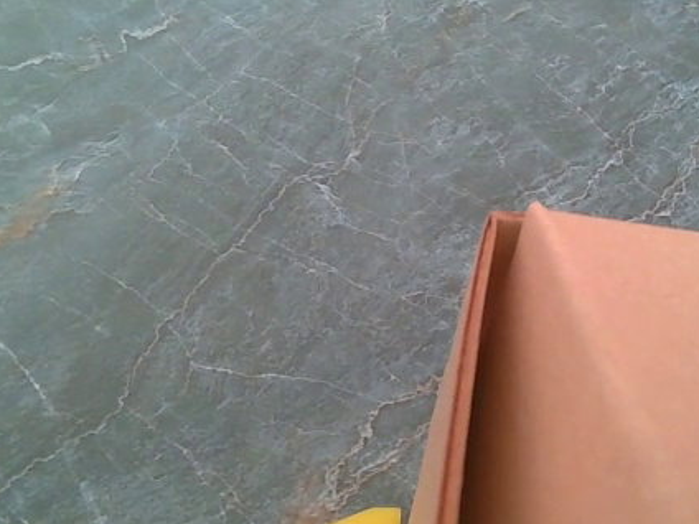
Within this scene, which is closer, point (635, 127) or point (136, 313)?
point (136, 313)

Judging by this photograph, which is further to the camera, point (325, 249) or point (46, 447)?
point (325, 249)

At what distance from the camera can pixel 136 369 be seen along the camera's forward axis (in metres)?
0.146

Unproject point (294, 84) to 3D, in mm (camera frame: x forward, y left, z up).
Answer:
(184, 15, 48)

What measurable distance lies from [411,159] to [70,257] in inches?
3.44

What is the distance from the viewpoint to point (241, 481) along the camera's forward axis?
0.446 feet

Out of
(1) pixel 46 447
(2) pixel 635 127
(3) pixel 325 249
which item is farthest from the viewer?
(2) pixel 635 127

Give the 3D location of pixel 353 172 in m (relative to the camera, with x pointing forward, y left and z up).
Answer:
(0.172, -0.001, 0.023)

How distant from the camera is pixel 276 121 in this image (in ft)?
0.584

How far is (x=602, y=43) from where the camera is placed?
19.6 cm

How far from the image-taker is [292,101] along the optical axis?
181mm

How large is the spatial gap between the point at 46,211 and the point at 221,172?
42 mm

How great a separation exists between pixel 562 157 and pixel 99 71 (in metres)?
0.127

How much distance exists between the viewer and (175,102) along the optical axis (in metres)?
0.179

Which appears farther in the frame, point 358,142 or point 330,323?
point 358,142

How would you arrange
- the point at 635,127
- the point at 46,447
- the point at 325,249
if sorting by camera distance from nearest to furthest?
the point at 46,447
the point at 325,249
the point at 635,127

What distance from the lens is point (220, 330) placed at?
0.495ft

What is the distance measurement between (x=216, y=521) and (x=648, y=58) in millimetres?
177

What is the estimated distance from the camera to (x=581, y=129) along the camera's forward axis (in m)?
0.181

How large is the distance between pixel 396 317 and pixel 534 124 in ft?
0.235

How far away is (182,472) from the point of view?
136 mm

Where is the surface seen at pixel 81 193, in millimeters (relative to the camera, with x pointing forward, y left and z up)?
(166, 65, 16)

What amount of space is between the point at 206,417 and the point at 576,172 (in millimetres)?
114
